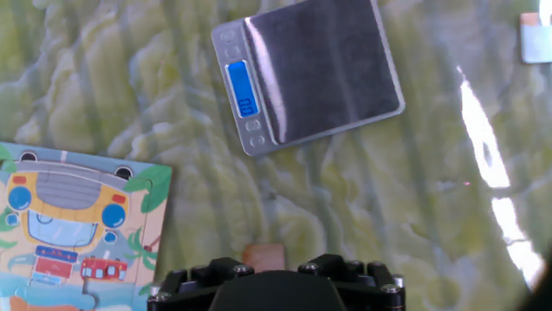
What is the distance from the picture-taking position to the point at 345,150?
34.5 centimetres

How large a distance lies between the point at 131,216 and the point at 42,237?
8.0 cm

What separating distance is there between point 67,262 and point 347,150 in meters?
0.27

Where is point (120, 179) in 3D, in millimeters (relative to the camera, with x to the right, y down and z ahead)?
(-138, 21, 347)

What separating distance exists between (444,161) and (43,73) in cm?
36.2

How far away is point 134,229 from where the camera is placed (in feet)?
1.14

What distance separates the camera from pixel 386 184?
1.132 ft

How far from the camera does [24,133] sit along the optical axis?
351 millimetres

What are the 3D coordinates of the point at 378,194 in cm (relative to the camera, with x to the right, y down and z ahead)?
(9.1, 3.5, 34.5)

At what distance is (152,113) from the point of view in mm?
349

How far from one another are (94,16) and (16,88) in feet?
0.31

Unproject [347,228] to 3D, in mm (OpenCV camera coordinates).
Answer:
(63, 65, 346)

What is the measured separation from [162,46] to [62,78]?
9.3 centimetres

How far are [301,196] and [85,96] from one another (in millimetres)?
210

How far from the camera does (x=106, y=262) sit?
345mm

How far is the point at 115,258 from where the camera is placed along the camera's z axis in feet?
1.13

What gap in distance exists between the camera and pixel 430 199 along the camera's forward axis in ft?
1.13

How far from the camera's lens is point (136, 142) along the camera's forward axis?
0.35 m
